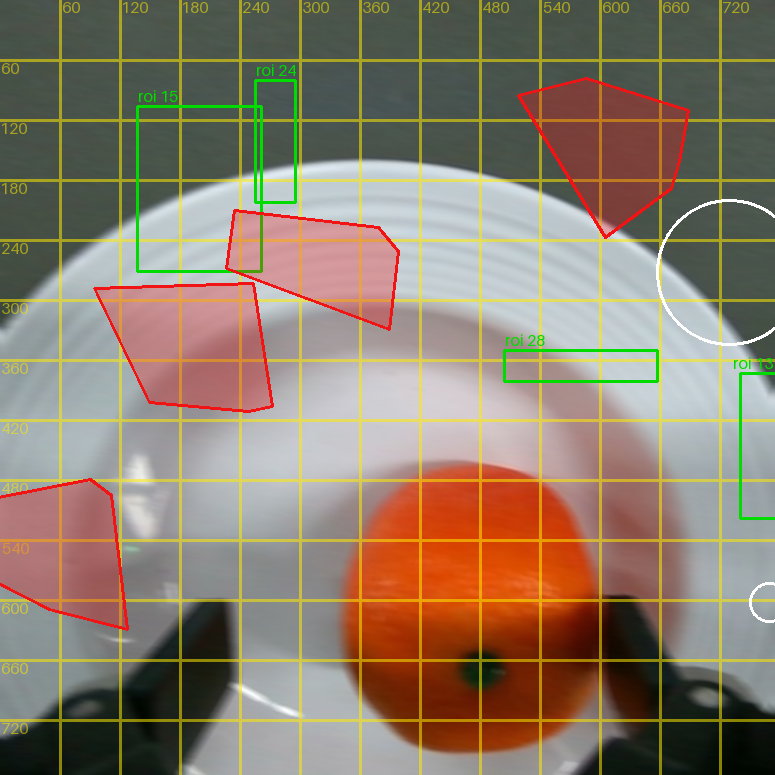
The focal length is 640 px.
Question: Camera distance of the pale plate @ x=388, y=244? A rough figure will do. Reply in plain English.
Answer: The image puts the pale plate @ x=388, y=244 at a depth of 15 cm.

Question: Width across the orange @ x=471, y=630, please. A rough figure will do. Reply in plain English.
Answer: The physical width of the orange @ x=471, y=630 comes out to 6 cm.

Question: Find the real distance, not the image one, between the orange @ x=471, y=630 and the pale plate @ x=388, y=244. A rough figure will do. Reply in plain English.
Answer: The straight-line distance between the orange @ x=471, y=630 and the pale plate @ x=388, y=244 is 9 cm.

